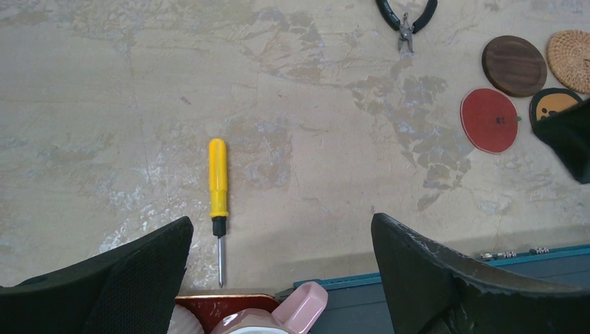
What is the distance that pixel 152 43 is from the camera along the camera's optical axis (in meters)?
0.341

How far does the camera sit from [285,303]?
240 millimetres

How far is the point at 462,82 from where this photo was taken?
1.248ft

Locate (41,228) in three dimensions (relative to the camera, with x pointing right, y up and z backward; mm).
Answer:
(-247, -56, -283)

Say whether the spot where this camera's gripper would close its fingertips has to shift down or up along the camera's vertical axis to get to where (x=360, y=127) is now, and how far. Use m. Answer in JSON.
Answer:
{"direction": "up", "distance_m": 0.074}

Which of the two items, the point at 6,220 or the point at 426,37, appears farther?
the point at 426,37

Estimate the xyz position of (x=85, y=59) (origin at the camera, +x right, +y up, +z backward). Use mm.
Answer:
(-236, 122, -327)

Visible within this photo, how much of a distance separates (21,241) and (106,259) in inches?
11.02

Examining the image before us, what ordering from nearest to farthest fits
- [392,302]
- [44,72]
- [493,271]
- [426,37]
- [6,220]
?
1. [493,271]
2. [392,302]
3. [6,220]
4. [44,72]
5. [426,37]

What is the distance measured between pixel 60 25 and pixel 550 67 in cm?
61.3

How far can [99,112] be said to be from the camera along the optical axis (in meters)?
0.315

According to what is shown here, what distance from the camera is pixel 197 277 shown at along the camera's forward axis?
11.43 inches

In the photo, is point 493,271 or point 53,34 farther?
point 53,34

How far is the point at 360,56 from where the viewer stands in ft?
1.216

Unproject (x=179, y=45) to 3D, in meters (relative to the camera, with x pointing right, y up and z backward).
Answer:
(-0.139, 0.144, -0.344)

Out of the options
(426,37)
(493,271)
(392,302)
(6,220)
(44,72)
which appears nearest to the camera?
(493,271)

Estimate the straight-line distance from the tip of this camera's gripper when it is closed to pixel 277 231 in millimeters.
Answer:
167

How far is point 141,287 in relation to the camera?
0.098m

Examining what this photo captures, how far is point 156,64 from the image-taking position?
336 millimetres

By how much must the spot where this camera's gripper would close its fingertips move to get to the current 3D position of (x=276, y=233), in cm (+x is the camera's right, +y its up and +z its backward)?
(-1.6, -4.1, -16.1)

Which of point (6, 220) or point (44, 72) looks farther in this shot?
point (44, 72)

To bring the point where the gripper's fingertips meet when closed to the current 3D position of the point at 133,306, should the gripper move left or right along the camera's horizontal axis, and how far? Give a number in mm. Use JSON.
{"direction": "left", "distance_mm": 45}

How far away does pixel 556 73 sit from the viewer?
397mm

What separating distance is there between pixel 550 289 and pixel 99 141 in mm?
364

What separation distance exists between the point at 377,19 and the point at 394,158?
186 millimetres

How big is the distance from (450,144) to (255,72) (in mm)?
247

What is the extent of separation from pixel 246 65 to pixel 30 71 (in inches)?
8.99
